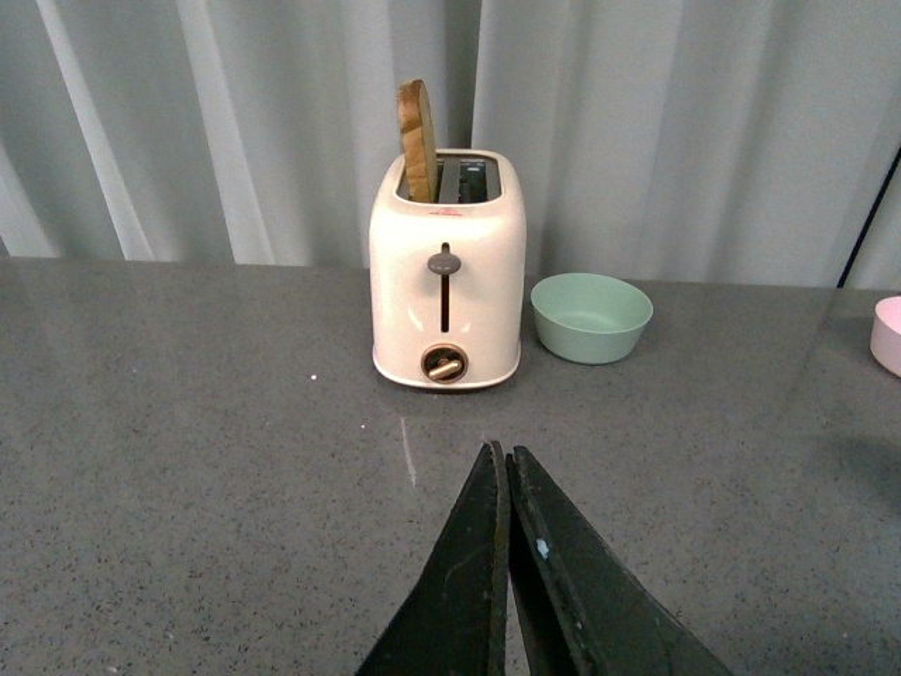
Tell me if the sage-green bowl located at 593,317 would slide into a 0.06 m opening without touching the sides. No
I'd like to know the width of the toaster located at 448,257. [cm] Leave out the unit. 12.1
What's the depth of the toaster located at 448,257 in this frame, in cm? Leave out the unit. 40.7
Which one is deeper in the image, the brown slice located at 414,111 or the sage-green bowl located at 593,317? sage-green bowl
